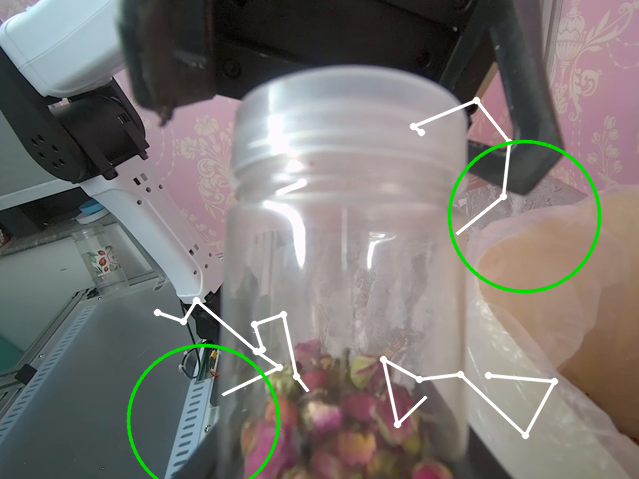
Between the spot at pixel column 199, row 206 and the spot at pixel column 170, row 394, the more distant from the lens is the spot at pixel column 199, row 206.
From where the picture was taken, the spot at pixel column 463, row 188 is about 5.8 centimeters away.
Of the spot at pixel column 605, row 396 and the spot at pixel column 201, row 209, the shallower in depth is the spot at pixel column 605, row 396.
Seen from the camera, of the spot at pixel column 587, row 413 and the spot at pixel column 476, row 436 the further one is the spot at pixel column 587, row 413.
